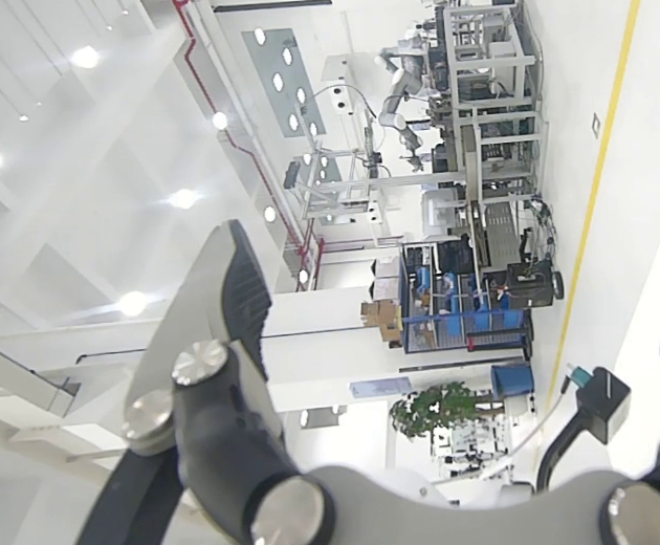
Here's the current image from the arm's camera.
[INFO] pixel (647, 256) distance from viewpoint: 1.95 m
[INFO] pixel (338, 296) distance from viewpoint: 6.70 m
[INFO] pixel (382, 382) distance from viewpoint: 6.32 m
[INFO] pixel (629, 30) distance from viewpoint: 1.80 m
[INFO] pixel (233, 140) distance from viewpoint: 7.03 m
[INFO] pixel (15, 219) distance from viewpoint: 4.03 m
